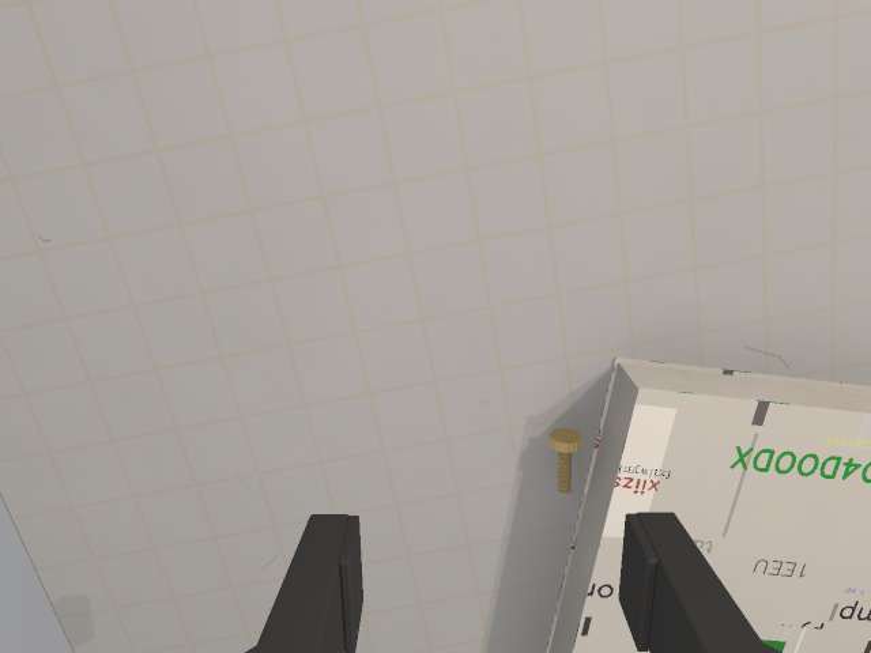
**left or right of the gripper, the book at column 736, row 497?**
Looks like right.

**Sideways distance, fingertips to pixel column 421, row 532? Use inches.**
Roughly 0.7 in to the left.

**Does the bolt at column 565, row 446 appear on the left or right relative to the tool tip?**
Pretty sure it's right.

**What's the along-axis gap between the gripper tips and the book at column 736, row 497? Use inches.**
Looks like 5.0 in.

